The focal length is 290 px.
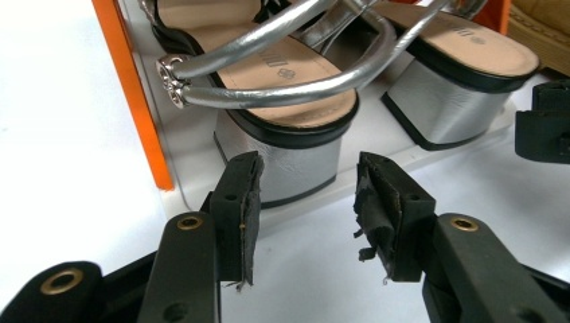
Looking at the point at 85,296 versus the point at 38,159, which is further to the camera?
the point at 38,159

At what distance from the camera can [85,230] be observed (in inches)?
5.20

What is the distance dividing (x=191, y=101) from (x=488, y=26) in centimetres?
22.0

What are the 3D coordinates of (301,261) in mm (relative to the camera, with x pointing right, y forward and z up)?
(8, 137, -47)

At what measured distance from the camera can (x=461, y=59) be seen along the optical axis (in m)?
0.139

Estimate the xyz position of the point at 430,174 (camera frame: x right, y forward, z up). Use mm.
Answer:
(89, 177, -8)

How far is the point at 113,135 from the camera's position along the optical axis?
16.4cm

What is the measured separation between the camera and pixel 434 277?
0.068 m

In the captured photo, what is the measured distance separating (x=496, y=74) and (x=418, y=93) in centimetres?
3.9

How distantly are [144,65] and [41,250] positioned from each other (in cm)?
11.9

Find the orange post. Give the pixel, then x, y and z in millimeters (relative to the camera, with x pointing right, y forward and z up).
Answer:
[135, 94], at (-61, 119, 27)

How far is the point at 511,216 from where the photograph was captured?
6.58 inches

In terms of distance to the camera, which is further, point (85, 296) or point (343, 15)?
point (343, 15)

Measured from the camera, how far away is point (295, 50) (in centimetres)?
13.1

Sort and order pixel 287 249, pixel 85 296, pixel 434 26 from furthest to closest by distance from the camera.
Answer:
pixel 434 26 → pixel 287 249 → pixel 85 296

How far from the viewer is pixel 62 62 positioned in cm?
19.1

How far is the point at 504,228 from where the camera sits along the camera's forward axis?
16.2cm

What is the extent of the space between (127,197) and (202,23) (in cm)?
9.7
